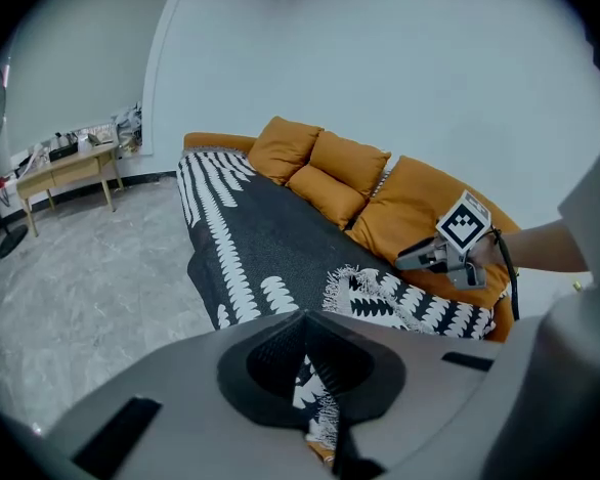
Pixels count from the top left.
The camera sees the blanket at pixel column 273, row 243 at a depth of 0.39 metres.
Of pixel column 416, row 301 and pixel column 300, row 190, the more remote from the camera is pixel column 300, row 190.
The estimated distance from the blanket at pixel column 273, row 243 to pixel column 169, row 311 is 0.55 metres.
